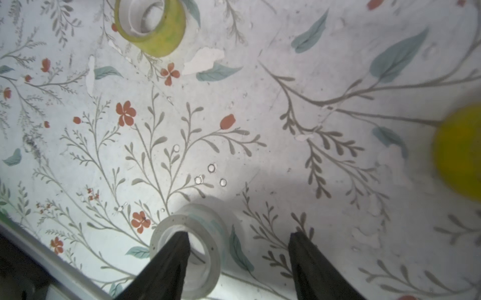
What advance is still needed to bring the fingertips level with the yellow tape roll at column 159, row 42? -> about 6.5 centimeters
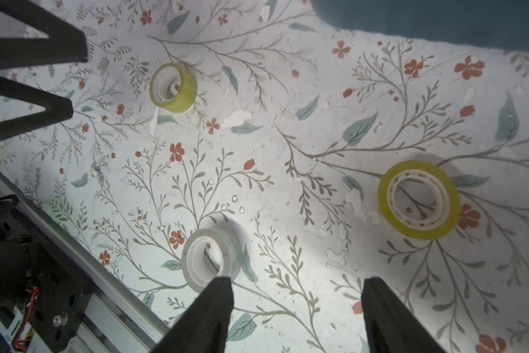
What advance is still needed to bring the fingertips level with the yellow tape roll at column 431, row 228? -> about 5.1 centimeters
